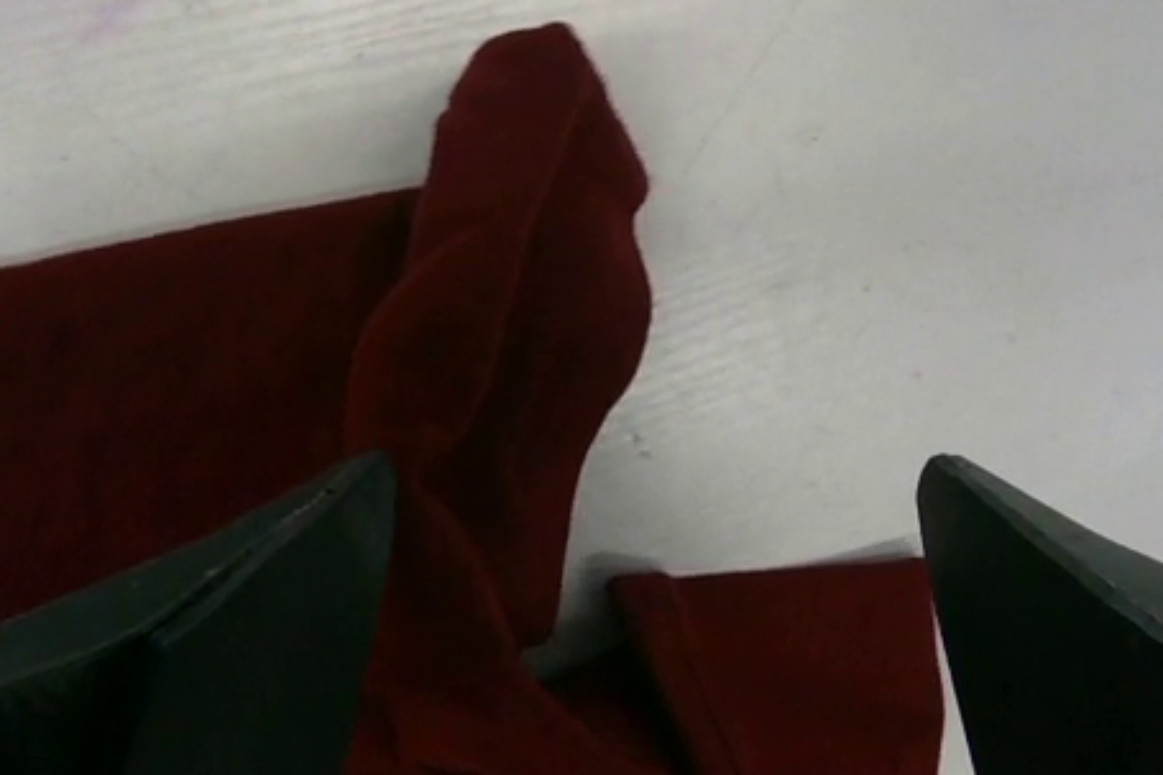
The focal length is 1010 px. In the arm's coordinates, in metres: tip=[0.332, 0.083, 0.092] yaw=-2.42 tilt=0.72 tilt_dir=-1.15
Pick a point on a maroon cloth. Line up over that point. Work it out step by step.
Maroon cloth: pixel (44, 423)
Going straight down, the gripper lands at: (588, 398)
Error right in the image ≈ -0.106 m
Error up in the image ≈ -0.004 m
Image right, in the arm's axes = (cos(yaw), sin(yaw)) = (cos(-2.42), sin(-2.42)) = (-0.751, -0.661)
Image up, in the arm's axes = (-sin(yaw), cos(yaw)) = (0.661, -0.751)
Move = error right × image right + error up × image up = -0.106 × (-0.751, -0.661) + (-0.004) × (0.661, -0.751) = (0.077, 0.073) m
Target = tip + move = (0.332, 0.083) + (0.077, 0.073) = (0.409, 0.156) m
Distance to move = √(0.077² + 0.073²) = 0.106 m
Already lined up (within 0.02 m)? 0.106 ≥ 0.02, so no
